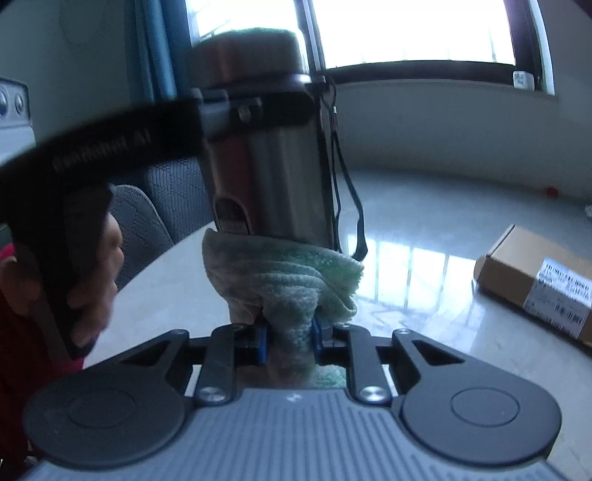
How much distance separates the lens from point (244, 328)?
9.8 centimetres

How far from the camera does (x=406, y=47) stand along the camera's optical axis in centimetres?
63.8

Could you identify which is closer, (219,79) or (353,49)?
(219,79)

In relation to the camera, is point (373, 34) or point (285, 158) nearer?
point (285, 158)

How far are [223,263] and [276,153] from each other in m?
0.051

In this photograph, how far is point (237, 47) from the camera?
0.082 m

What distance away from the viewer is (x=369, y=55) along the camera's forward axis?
0.719 meters

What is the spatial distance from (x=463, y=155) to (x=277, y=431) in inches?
29.71

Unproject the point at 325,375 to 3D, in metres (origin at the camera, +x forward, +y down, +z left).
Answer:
(0.113, 0.055, -0.011)

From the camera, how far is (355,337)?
88 mm

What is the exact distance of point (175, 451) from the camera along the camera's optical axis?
3.6 centimetres

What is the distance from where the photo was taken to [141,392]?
0.163 ft

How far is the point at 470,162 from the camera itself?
0.594 m

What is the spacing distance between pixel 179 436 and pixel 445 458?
4.9 centimetres

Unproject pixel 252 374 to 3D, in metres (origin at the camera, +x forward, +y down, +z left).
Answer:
(0.111, 0.054, 0.022)

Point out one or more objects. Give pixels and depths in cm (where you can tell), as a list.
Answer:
- pale table [426, 236]
- cardboard box [536, 281]: 20.4 cm

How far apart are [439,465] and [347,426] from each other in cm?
2.0
